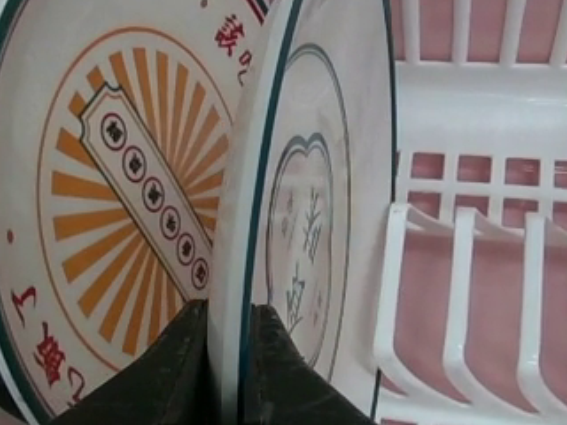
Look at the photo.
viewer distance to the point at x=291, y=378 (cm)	10
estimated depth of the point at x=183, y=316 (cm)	13
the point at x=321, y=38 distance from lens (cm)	20
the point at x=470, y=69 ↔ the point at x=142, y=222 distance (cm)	17
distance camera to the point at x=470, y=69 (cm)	30
